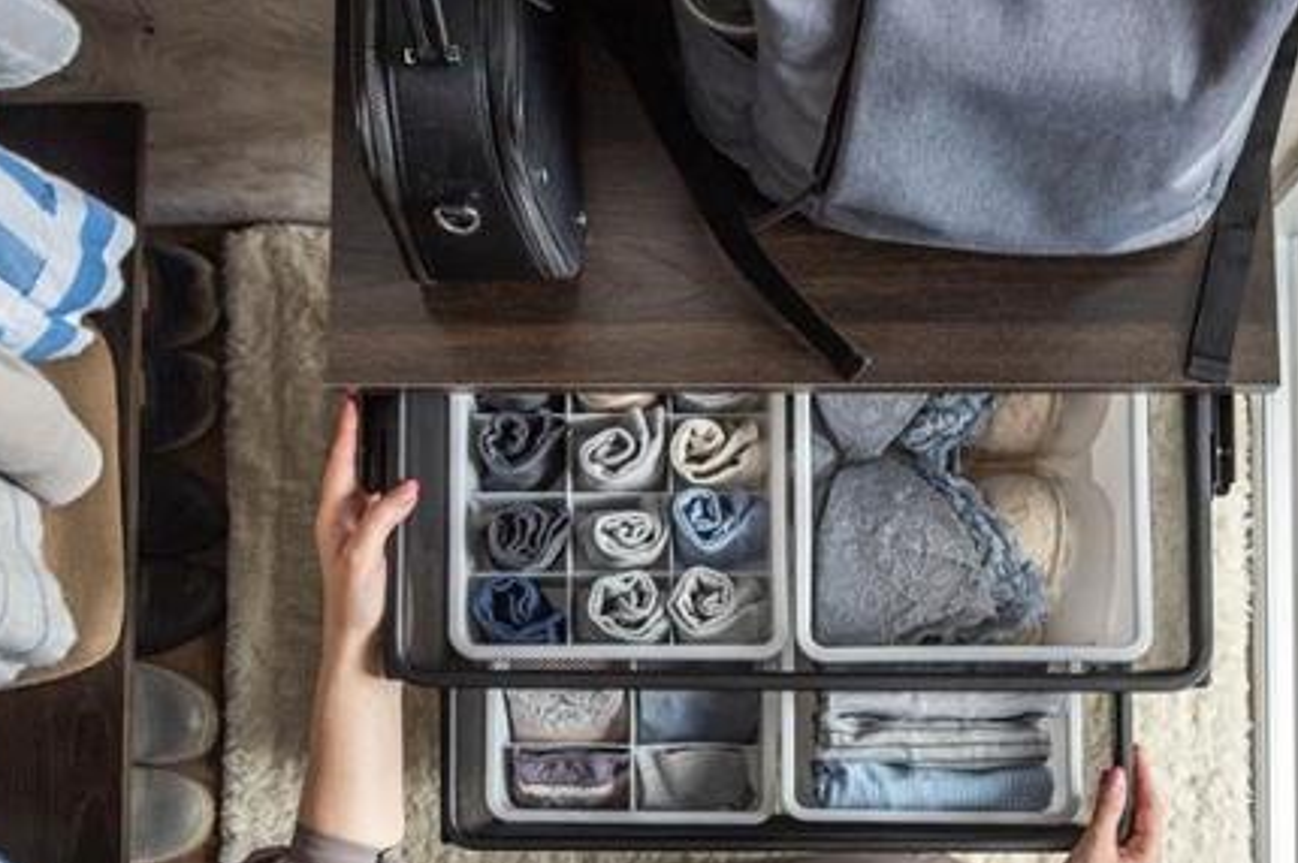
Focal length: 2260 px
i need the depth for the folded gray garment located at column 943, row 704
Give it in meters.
Relative to the camera, the folded gray garment located at column 943, row 704 sits at a depth of 1.99 m.
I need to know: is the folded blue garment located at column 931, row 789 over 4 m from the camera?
no
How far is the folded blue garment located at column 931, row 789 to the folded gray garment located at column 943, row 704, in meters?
The folded gray garment located at column 943, row 704 lies at a distance from the folded blue garment located at column 931, row 789 of about 0.08 m.
